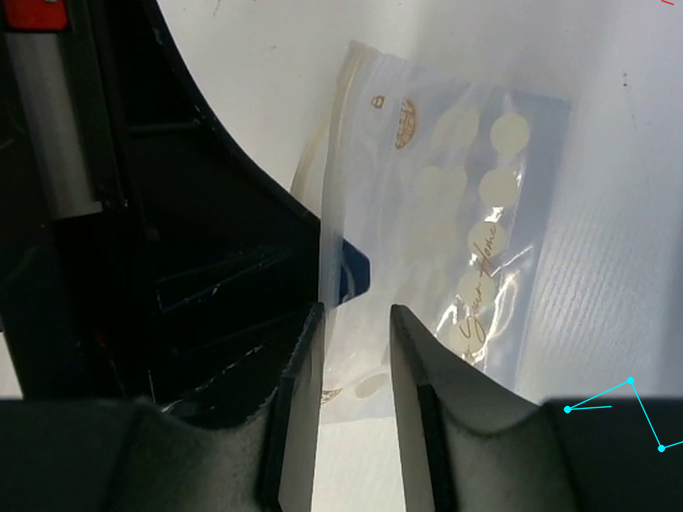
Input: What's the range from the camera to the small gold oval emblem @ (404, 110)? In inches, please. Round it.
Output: About 10 in from the camera.
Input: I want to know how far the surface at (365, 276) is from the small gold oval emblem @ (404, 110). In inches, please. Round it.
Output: Best guess: 5 in.
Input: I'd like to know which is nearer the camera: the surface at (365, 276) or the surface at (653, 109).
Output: Going with the surface at (365, 276).
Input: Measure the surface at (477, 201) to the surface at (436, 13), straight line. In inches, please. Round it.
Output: Straight line: 4 in.
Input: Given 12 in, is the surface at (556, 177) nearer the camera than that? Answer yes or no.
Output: Yes
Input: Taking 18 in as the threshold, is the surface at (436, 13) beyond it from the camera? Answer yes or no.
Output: No
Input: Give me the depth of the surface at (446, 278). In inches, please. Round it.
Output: That's 10 in.
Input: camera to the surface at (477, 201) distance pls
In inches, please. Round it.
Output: 10 in or so.
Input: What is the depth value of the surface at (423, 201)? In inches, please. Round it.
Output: Maybe 10 in.
